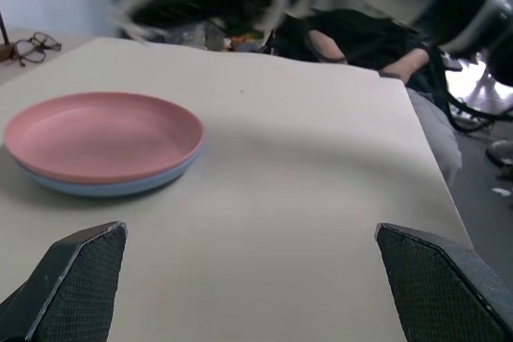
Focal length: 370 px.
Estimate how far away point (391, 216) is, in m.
0.320
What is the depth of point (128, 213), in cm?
30.4
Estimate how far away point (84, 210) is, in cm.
30.5
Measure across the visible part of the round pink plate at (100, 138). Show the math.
Physical span ≈ 18.4 cm
Edges: (5, 138), (201, 138)
Span in pixels = 201 - 5 = 196 px
